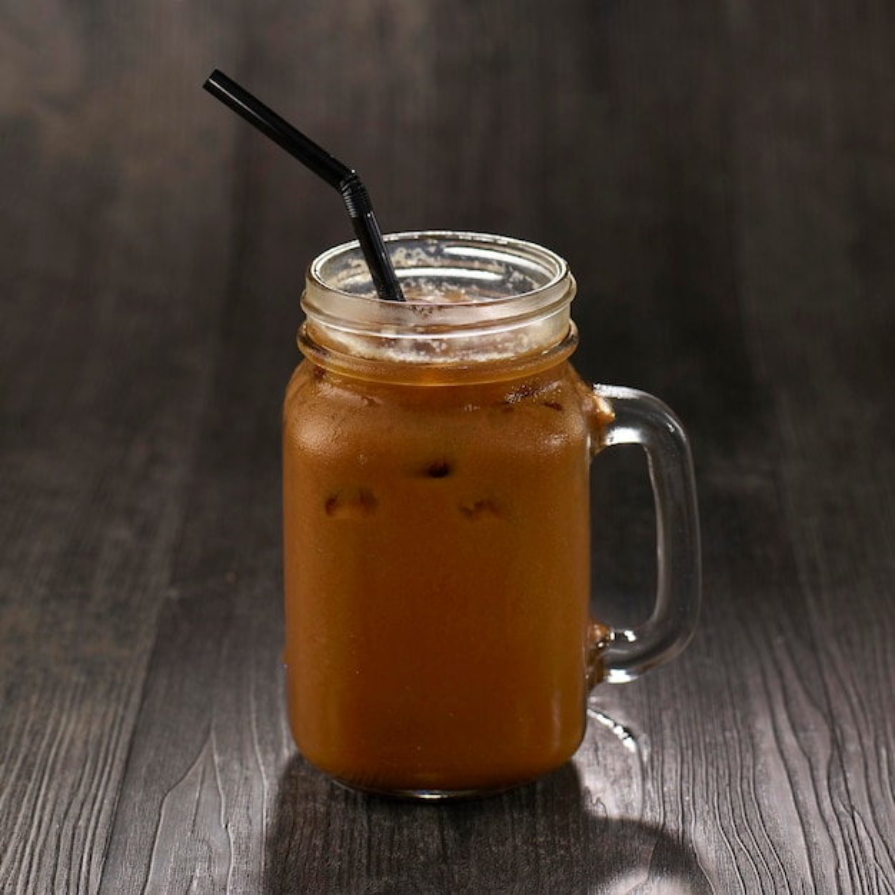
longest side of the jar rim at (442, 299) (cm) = 6.7
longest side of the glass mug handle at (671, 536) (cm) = 7.1
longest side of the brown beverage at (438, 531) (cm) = 13.7
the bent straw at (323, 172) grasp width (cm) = 0.6
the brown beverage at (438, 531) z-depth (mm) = 614
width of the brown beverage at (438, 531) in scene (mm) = 74
